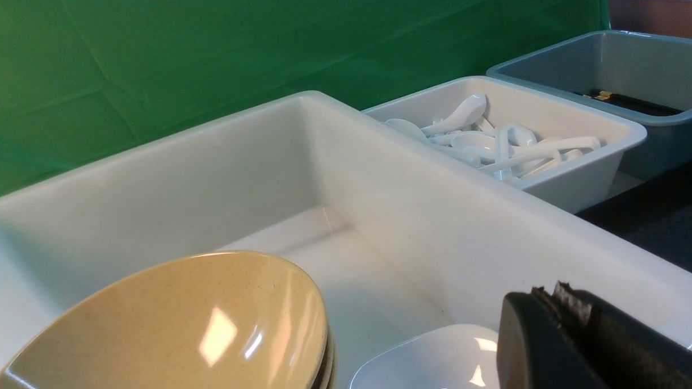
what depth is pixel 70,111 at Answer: 21.5 inches.
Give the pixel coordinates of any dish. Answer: 428,360
